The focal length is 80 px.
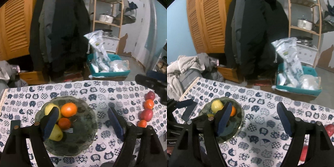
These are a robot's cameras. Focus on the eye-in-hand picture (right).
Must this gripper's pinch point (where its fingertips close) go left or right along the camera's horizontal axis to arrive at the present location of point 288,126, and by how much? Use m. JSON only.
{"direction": "right", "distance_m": 0.032}

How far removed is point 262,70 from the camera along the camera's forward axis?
0.686 meters

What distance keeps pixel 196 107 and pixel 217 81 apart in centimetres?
59.1

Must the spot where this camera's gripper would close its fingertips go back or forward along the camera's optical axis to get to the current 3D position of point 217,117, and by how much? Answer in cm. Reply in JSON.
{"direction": "back", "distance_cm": 5.3}

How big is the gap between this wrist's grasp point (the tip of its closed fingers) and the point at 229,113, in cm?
4.7

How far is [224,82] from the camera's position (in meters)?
1.049

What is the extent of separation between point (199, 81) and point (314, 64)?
1027 mm

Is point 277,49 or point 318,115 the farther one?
point 277,49

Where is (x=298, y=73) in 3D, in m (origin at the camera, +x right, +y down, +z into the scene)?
(0.347, -0.071, 0.493)

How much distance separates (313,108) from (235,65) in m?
0.670

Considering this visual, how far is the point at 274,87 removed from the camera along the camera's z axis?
523 mm

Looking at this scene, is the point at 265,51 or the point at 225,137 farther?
the point at 265,51

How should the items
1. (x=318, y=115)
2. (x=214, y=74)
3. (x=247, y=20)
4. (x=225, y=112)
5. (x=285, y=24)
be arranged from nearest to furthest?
(x=225, y=112)
(x=318, y=115)
(x=247, y=20)
(x=285, y=24)
(x=214, y=74)

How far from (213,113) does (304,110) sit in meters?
0.455

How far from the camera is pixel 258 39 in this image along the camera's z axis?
18.14 inches

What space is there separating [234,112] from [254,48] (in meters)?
0.418

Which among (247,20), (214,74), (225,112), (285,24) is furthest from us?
(214,74)

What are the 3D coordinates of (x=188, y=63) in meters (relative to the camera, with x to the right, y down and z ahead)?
(-0.536, -0.173, 0.507)

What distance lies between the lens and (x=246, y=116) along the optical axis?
1.086ft

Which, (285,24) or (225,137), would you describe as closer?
(225,137)

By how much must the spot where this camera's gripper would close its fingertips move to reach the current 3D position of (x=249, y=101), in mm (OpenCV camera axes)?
(-15, 56, 264)

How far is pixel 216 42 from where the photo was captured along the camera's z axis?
2.308 feet

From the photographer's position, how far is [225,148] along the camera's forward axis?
9.14 inches

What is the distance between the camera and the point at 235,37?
0.502 meters

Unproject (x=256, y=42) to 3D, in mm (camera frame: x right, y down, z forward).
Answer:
(40, -269, 471)

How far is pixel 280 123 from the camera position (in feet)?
0.971

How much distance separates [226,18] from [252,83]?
2.373 ft
